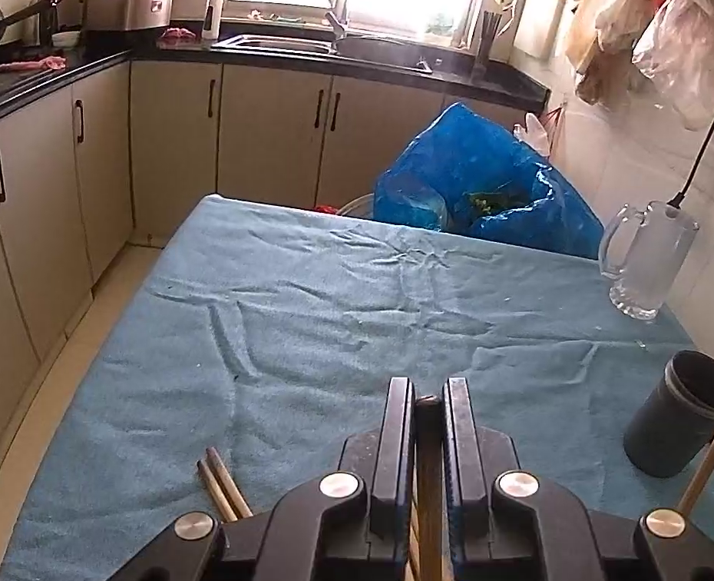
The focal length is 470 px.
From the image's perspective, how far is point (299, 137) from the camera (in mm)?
1518

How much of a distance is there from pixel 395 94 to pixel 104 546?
4.766 feet

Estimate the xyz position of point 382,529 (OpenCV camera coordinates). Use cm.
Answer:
(0.3, 4.3, 7.7)

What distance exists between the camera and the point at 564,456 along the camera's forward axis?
1.213 feet

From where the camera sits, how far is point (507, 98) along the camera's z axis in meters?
1.415

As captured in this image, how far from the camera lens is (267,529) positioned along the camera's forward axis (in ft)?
0.239

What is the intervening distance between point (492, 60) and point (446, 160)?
1233mm

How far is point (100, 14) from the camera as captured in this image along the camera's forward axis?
1.225m

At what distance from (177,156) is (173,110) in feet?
0.563

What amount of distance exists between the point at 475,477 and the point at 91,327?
1603 millimetres

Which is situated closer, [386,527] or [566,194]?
[386,527]

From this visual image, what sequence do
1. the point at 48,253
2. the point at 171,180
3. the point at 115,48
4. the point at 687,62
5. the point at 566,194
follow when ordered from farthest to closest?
the point at 171,180 → the point at 115,48 → the point at 48,253 → the point at 566,194 → the point at 687,62

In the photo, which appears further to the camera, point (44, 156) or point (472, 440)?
point (44, 156)

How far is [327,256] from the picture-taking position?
1.889 ft

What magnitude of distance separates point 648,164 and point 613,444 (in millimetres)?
713

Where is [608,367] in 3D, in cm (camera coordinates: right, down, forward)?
(28.1, 9.1, 47.5)

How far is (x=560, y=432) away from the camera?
39.3 centimetres

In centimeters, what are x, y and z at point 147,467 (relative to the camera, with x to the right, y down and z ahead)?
(-15.9, 13.0, 30.8)

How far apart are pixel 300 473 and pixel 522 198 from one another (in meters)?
0.749

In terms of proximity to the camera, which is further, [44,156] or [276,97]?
[276,97]

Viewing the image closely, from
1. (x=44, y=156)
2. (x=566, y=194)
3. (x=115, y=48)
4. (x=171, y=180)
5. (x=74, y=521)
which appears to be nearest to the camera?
(x=74, y=521)

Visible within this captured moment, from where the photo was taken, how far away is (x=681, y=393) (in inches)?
12.41

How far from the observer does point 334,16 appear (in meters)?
1.588
